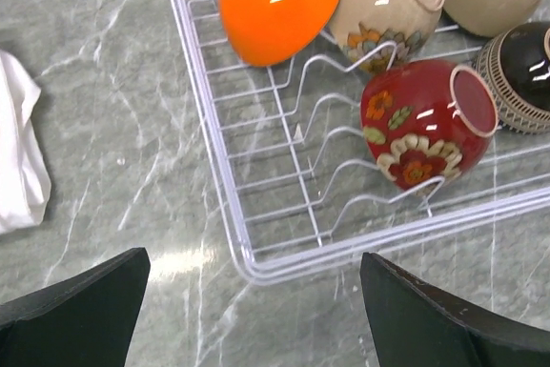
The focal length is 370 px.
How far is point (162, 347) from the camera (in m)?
0.334
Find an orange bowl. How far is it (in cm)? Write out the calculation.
Pixel: (271, 21)
Edge pixels: (223, 25), (324, 25)
Size in the image = 324 - 223 = 101 px
Real size ≈ 8.7 cm
Distance = focal length · real size / size in the image = 370 · 8.7 / 101 = 31.9 cm
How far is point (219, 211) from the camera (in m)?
0.360
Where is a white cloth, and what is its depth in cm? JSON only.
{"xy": [8, 186], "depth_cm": 31.2}
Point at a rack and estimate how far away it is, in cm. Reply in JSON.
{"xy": [306, 200], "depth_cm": 35.0}
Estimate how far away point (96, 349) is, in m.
0.107
